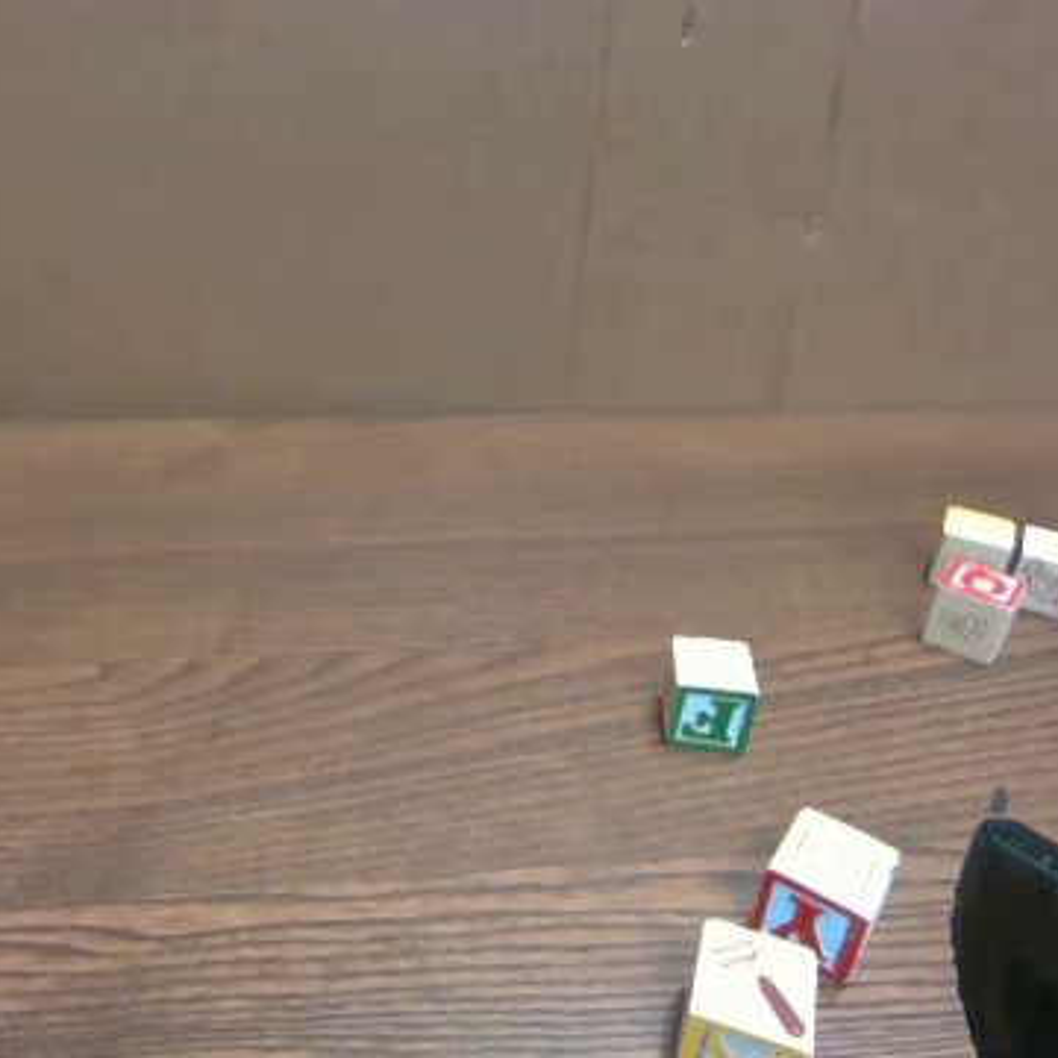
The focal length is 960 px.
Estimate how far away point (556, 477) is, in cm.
54.9
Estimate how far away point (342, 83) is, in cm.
53.5
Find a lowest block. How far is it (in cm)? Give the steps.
Position in the image: (750, 1003)
Edge pixels: (688, 988), (815, 993)
Apparent size = sqrt((815 - 688)^2 + (993 - 988)^2) = 127 px
Real size: about 3.2 cm
Distance from the camera = focal length * real size / apparent size = 960 * 3.2 / 127 = 24.2 cm
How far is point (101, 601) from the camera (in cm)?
42.7
